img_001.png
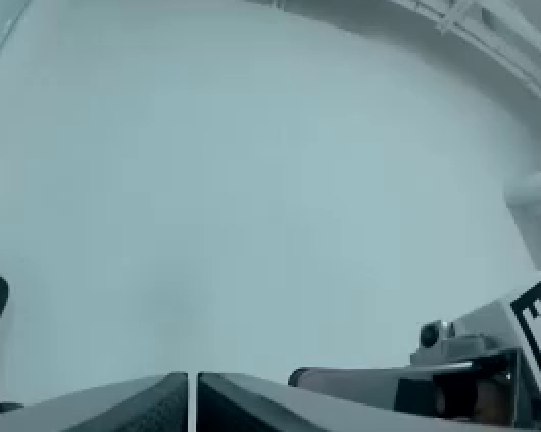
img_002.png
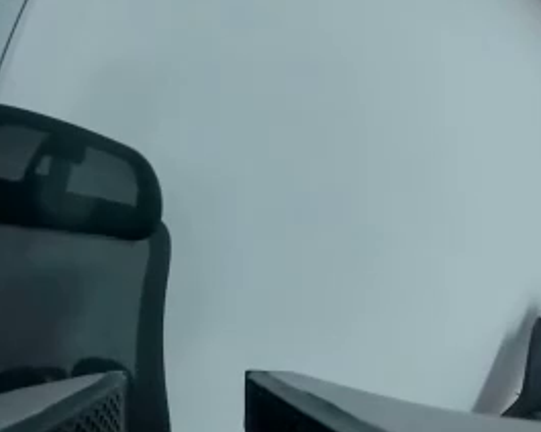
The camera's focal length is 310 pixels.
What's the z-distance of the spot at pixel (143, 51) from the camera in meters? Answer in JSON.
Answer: {"result_m": 0.70}
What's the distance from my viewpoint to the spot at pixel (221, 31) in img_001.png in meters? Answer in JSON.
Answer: {"result_m": 1.48}
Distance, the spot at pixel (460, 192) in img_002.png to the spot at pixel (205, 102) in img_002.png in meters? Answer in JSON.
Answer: {"result_m": 1.00}
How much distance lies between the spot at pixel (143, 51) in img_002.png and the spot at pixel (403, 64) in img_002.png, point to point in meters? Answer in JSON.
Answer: {"result_m": 0.82}
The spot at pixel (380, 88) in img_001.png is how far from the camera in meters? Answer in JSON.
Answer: {"result_m": 1.69}
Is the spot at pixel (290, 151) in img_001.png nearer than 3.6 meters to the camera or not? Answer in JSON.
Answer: {"result": true}
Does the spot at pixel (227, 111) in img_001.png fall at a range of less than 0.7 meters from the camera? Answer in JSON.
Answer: {"result": false}
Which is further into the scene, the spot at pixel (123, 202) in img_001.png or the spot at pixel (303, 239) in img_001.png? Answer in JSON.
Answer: {"result": "spot at pixel (303, 239) in img_001.png"}
